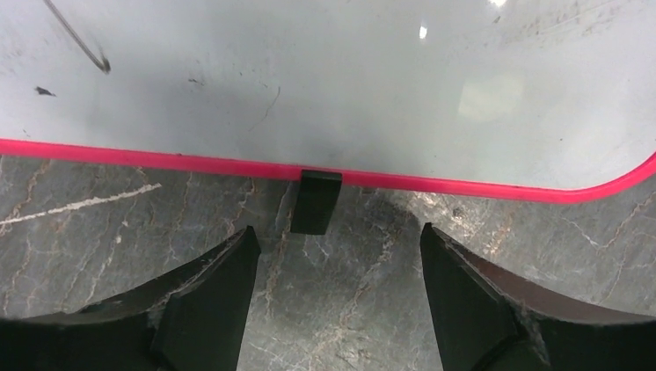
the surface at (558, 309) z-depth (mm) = 71
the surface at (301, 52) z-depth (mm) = 96
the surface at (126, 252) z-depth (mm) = 155
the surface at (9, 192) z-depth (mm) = 151
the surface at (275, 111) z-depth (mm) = 109
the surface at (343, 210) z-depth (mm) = 155
